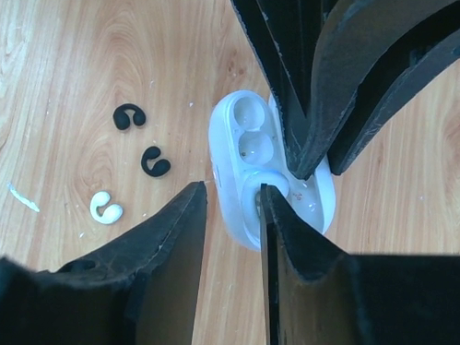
Which way is the white earbud at [111, 215], left or right of the gripper jaws? Reply in plain English. Relative to the gripper, the white earbud at [111, 215] is on the left.
Quick check: fingertips to the white earbud at [111, 215], along the approach axis, how far? Reply in plain English. Depth-wise, along the approach, the white earbud at [111, 215] lies in front of the fingers by 8.7 cm.
